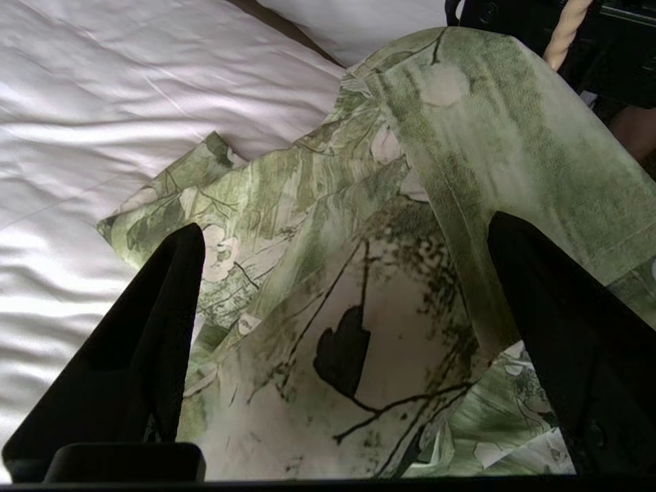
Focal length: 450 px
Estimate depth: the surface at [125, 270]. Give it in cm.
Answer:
34.6
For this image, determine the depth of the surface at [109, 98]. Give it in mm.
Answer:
433
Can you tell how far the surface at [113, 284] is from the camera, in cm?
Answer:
34.0
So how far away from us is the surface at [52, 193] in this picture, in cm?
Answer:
36.0
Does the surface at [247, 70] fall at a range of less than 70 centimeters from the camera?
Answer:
yep
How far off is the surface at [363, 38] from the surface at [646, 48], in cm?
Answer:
88.6
